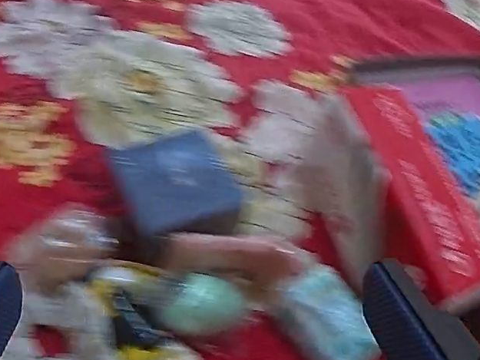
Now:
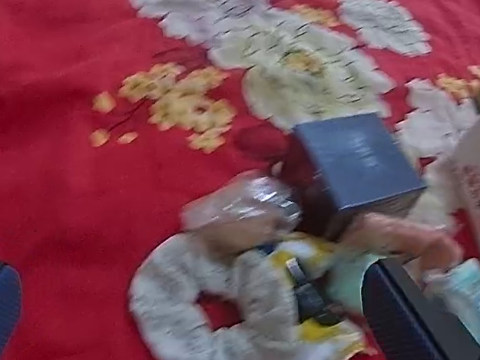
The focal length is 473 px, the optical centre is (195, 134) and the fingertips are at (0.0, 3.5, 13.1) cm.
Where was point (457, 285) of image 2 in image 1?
[301, 296]
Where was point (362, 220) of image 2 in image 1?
[179, 242]
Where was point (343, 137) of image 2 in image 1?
[161, 158]
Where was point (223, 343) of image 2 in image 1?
out of view
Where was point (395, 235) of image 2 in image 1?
[224, 252]
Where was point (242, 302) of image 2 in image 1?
[65, 332]
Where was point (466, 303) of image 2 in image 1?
[311, 314]
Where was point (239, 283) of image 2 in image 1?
[60, 314]
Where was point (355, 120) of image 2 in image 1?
[178, 139]
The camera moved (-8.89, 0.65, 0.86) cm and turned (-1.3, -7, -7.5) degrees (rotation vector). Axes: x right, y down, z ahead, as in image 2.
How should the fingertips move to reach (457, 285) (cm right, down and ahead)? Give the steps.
Same point in image 1: (301, 296)
Lens distortion: too large to triangulate
Depth ≈ 27.4 cm
Right of the camera ≈ 17.8 cm
Down from the camera ≈ 10.3 cm
Offset = (right, down, depth) - fingertips = (17.8, 10.3, 27.4) - (0.0, 3.5, 13.1) = (17.8, 6.8, 14.3) cm
Is that point where the fingertips would close? no
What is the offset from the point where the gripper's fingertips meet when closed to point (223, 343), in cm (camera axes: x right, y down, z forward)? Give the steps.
Same point in image 1: out of view, so can't triangulate
Depth ≈ 25.8 cm
Right of the camera ≈ 1.6 cm
Down from the camera ≈ 12.3 cm
Offset = (right, down, depth) - fingertips = (1.6, 12.3, 25.8) - (0.0, 3.5, 13.1) = (1.6, 8.8, 12.7) cm
Is that point where the fingertips would close? no
